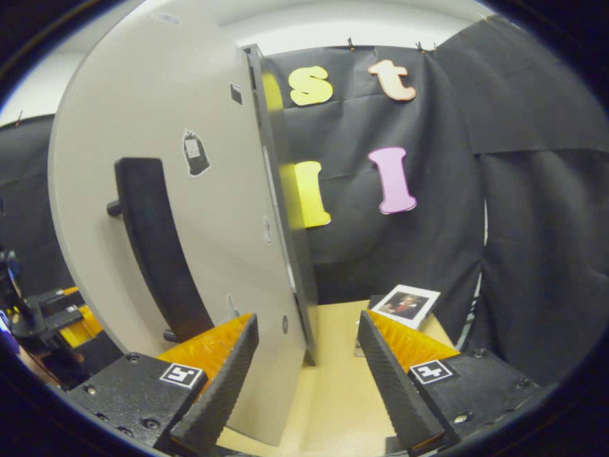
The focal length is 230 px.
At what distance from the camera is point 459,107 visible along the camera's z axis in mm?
737

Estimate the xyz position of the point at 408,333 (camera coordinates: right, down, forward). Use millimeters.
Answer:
(59, 67, 104)

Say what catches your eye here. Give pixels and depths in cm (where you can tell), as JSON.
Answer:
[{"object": "door", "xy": [160, 113]}, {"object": "wooden table", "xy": [334, 392], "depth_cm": 40.9}]

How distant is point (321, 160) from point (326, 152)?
4.6cm

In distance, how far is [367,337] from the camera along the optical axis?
4.82 inches

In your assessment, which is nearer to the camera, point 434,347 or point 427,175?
point 434,347

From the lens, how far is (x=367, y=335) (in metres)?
0.123

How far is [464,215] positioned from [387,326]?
0.972m

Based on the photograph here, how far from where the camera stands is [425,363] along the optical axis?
0.226 feet

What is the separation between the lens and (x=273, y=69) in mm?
826

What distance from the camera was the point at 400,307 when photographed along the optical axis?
56.9 centimetres

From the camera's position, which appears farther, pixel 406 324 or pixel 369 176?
pixel 369 176

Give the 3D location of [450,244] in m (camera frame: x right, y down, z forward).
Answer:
(0.649, 0.080, 0.842)

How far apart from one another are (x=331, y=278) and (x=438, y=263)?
0.491 m

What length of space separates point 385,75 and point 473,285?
1.239 m

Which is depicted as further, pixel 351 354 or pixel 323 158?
pixel 323 158

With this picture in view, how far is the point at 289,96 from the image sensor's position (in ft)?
2.831

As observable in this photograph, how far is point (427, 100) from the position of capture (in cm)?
77.1
